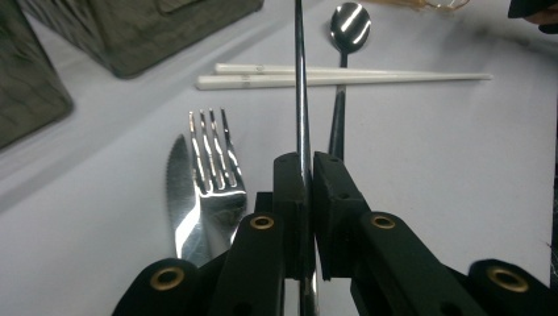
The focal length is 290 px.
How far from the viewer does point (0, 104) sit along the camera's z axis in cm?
13.1

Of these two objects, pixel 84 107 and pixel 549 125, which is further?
pixel 549 125

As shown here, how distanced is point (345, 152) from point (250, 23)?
0.14m

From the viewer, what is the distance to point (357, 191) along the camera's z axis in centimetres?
8.0

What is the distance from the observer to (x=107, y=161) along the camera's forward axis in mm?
151

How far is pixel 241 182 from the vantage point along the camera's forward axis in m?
0.15

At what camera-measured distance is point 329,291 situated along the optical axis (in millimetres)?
126

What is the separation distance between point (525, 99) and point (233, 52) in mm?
257

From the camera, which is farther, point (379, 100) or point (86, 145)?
point (379, 100)

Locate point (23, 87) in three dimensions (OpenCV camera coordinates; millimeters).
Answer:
(-121, -33, 134)

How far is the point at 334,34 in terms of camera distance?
9.55 inches

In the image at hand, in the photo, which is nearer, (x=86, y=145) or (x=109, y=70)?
(x=86, y=145)

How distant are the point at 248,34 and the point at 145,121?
11.5 cm

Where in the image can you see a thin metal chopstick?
(300, 99)

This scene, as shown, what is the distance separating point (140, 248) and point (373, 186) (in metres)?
0.13

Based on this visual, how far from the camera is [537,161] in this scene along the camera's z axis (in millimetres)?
209

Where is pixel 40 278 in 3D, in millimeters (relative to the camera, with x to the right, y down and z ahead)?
(-99, 50, 117)

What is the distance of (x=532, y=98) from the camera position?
0.832 ft
